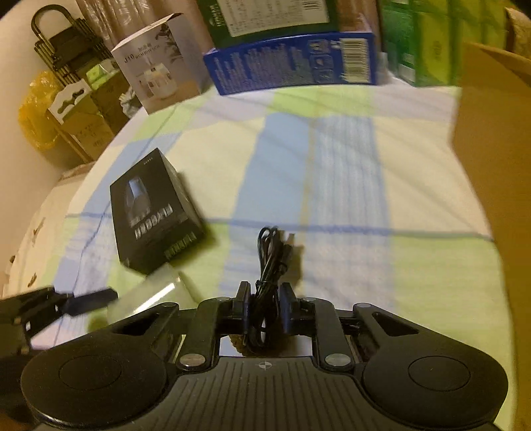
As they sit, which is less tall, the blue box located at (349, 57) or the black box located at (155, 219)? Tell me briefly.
It's the black box.

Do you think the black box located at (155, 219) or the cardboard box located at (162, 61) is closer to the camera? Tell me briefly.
The black box is closer to the camera.

